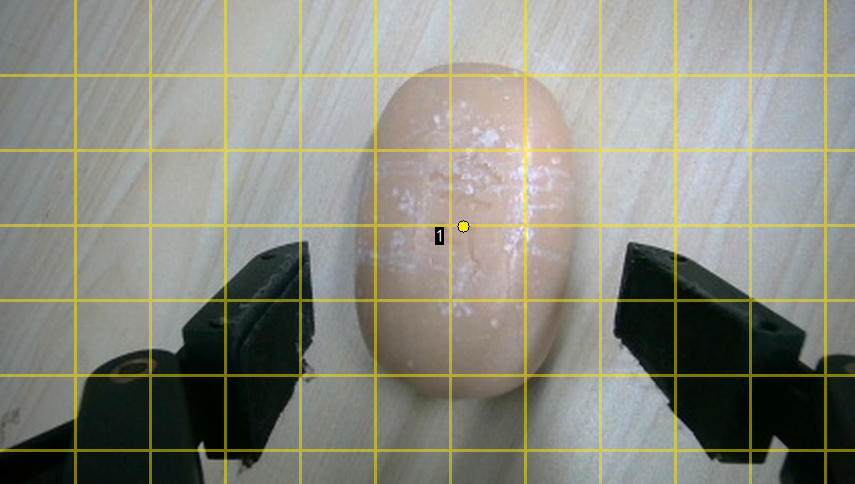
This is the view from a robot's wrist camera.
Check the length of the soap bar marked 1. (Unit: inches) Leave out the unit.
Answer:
3.5
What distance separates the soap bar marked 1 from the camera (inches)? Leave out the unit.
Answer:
4.3
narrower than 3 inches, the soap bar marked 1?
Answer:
Yep.
